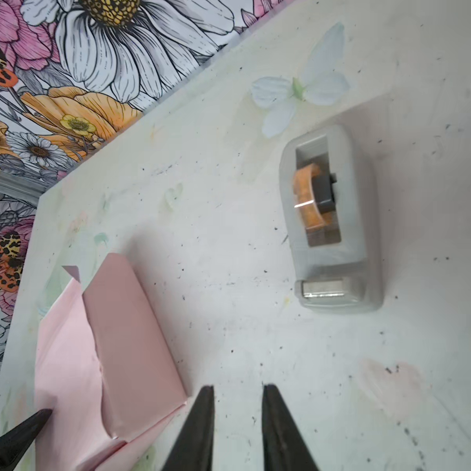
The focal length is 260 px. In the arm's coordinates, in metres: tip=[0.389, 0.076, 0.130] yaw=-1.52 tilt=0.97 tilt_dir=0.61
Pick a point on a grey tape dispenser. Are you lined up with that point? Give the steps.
Grey tape dispenser: pixel (332, 252)
Going straight down, the gripper lands at: (340, 369)
Offset right in the image ≈ 0.014 m (measured parallel to the ground, though from here the point appears left of the landing spot)
Offset up in the image ≈ 0.069 m
Image right, in the arm's axes = (cos(yaw), sin(yaw)) = (cos(-1.52), sin(-1.52)) = (0.051, -0.999)
Image up, in the arm's axes = (-sin(yaw), cos(yaw)) = (0.999, 0.051)
Move = offset right × image right + offset up × image up = 0.014 × (0.051, -0.999) + 0.069 × (0.999, 0.051) = (0.070, -0.010) m
New position = tip + move = (0.389, 0.076) + (0.070, -0.010) = (0.459, 0.066) m
Distance to move = √(0.070² + (-0.010)²) = 0.071 m
Lined up (within 0.02 m)? 0.071 ≥ 0.02, so no
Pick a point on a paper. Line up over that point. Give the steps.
Paper: pixel (129, 346)
Going straight down, the gripper lands at: (340, 369)
Offset right in the image ≈ -0.184 m
Offset up in the image ≈ 0.013 m
Image right, in the arm's axes = (cos(yaw), sin(yaw)) = (cos(-1.52), sin(-1.52)) = (0.051, -0.999)
Image up, in the arm's axes = (-sin(yaw), cos(yaw)) = (0.999, 0.051)
Move = offset right × image right + offset up × image up = -0.184 × (0.051, -0.999) + 0.013 × (0.999, 0.051) = (0.004, 0.184) m
New position = tip + move = (0.389, 0.076) + (0.004, 0.184) = (0.393, 0.260) m
Distance to move = √(0.004² + 0.184²) = 0.184 m
Lined up already (within 0.02 m)? 0.184 ≥ 0.02, so no
